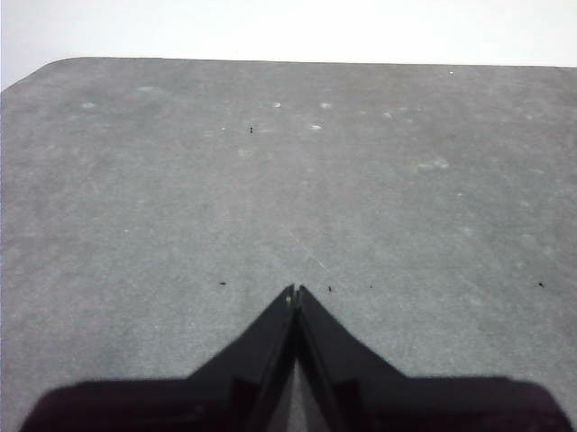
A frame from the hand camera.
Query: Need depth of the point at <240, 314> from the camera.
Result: approximately 10.1 in
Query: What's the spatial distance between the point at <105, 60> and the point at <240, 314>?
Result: approximately 23.7 in
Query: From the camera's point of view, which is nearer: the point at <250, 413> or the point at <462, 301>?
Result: the point at <250, 413>
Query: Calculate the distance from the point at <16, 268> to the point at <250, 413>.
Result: approximately 11.2 in
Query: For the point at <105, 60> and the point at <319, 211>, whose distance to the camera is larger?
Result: the point at <105, 60>
